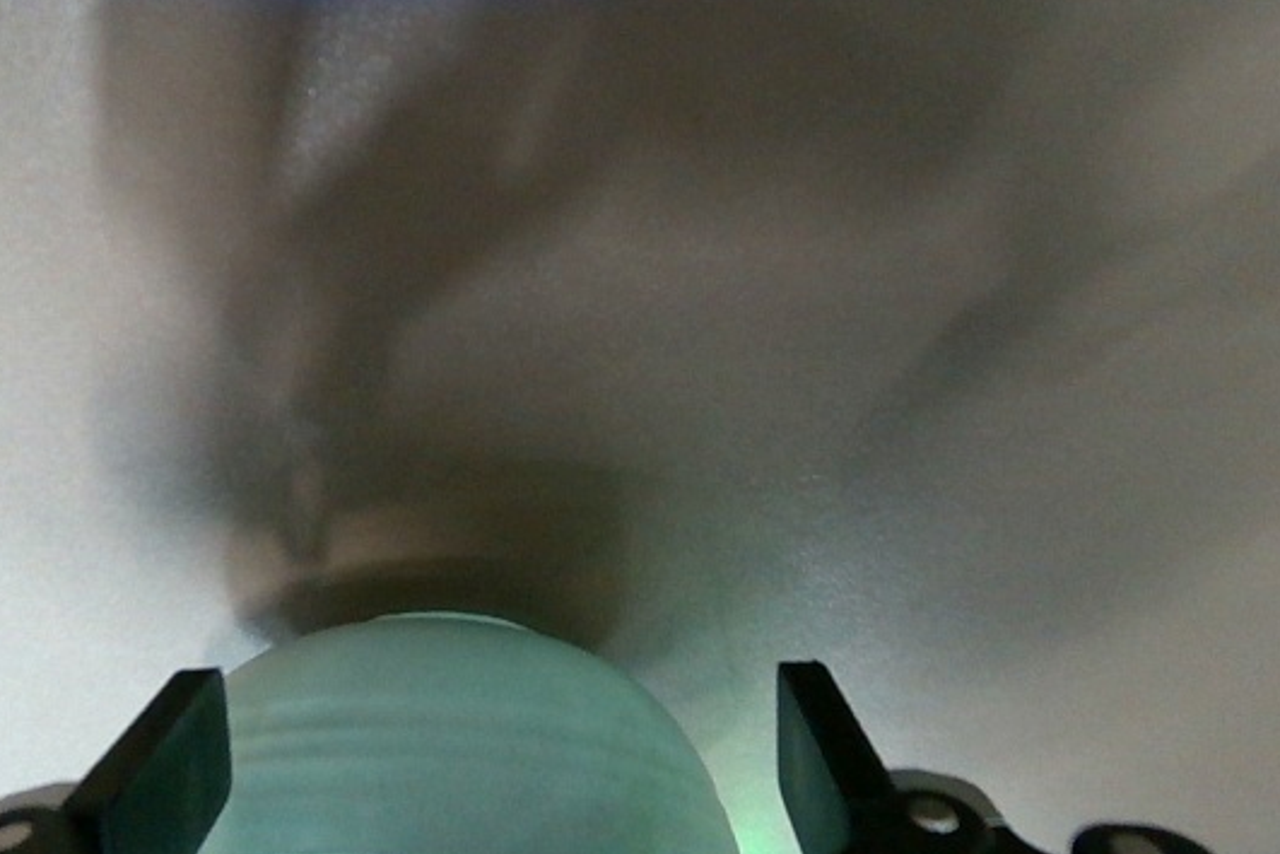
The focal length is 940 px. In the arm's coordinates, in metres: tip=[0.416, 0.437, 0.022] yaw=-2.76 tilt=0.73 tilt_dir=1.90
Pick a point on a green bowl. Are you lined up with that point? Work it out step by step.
Green bowl: pixel (442, 768)
Going straight down, the gripper lands at: (506, 674)
Error right in the picture ≈ -0.008 m
Error up in the picture ≈ 0.003 m
Picture right, in the arm's axes = (cos(yaw), sin(yaw)) = (cos(-2.76), sin(-2.76)) = (-0.928, -0.372)
Picture up, in the arm's axes = (-sin(yaw), cos(yaw)) = (0.372, -0.928)
Move = error right × picture right + error up × picture up = -0.008 × (-0.928, -0.372) + 0.003 × (0.372, -0.928) = (0.009, 0.000) m
Goal = tip + move = (0.416, 0.437) + (0.009, 0.000) = (0.425, 0.437) m
Length of the move = √(0.009² + 0.000²) = 0.009 m
Lined up (within 0.02 m)? 0.009 < 0.02, so yes
